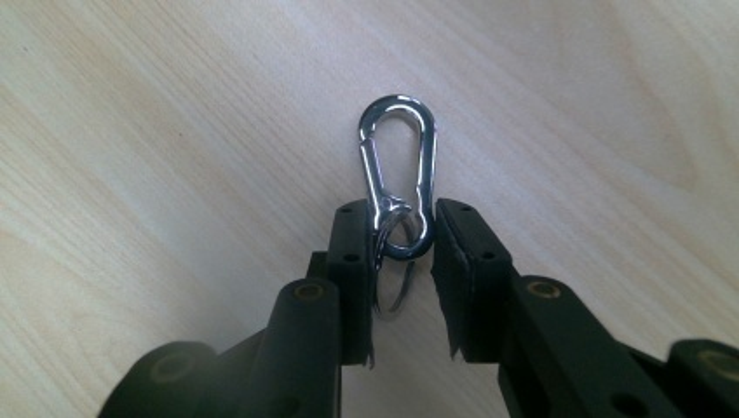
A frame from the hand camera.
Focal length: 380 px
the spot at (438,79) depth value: 0.118m
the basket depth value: no basket visible
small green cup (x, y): no small green cup visible
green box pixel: not visible
